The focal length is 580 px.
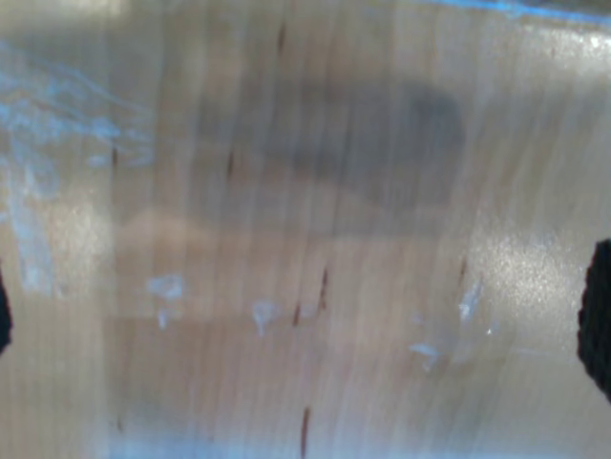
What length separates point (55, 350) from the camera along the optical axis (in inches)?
5.53

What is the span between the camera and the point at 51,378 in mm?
144

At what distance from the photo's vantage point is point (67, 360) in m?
0.14

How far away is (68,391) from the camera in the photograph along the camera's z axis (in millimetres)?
147
